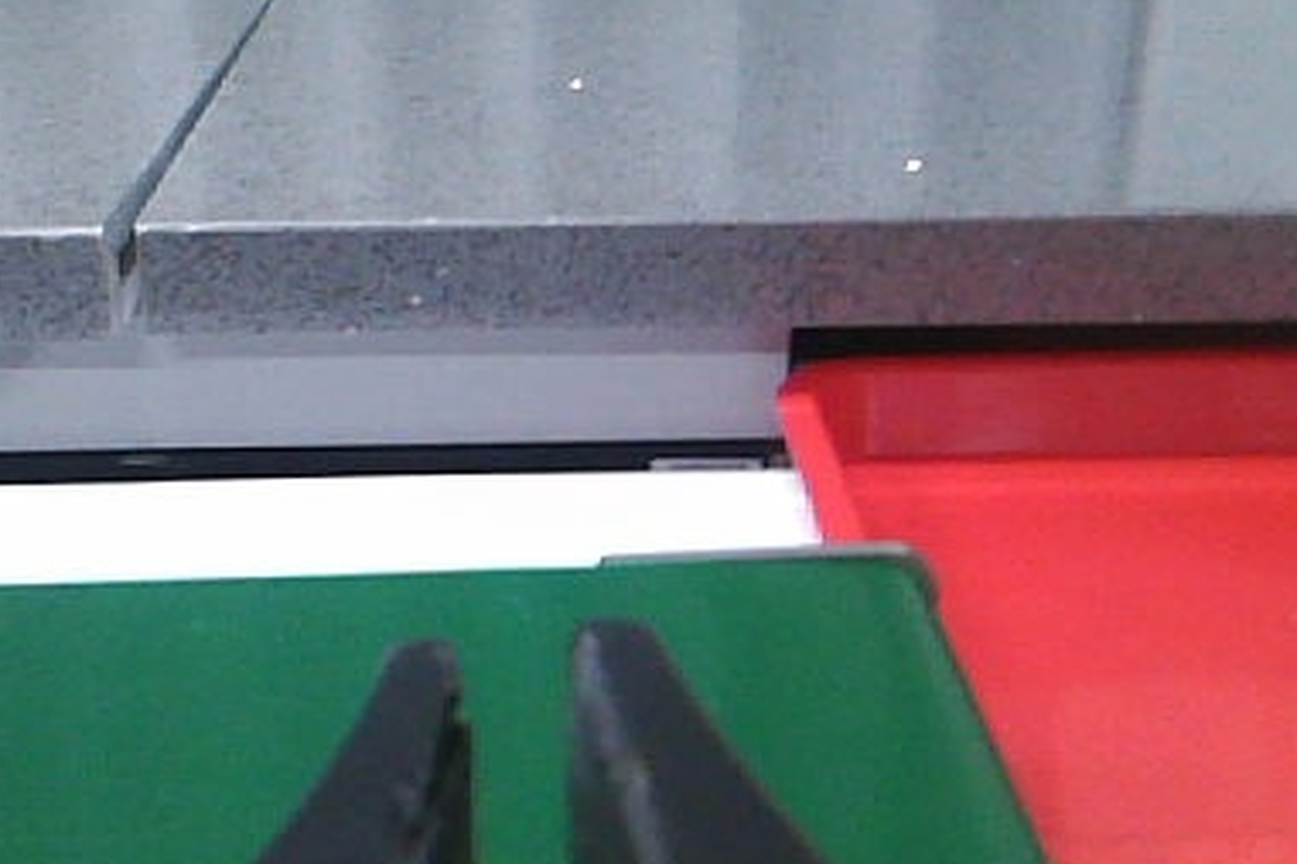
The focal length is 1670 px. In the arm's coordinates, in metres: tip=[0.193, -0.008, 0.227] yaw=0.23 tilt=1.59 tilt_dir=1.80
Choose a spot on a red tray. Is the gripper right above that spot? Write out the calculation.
Red tray: at (1281, 599)
Going straight down, the gripper lands at: (540, 759)
Error right in the picture ~ 0.202 m
Error up in the picture ~ 0.326 m
Picture right, in the arm's axes = (cos(yaw), sin(yaw)) = (cos(0.23), sin(0.23)) = (0.974, 0.228)
Picture up, in the arm's axes = (-sin(yaw), cos(yaw)) = (-0.228, 0.974)
Move = error right * picture right + error up * picture up = 0.202 * (0.974, 0.228) + 0.326 * (-0.228, 0.974) = (0.122, 0.364) m
Target = tip + move = (0.193, -0.008) + (0.122, 0.364) = (0.315, 0.356) m
Distance to move = sqrt(0.122**2 + 0.364**2) = 0.384 m
Lined up (within 0.02 m)? 0.384 >= 0.02, so no
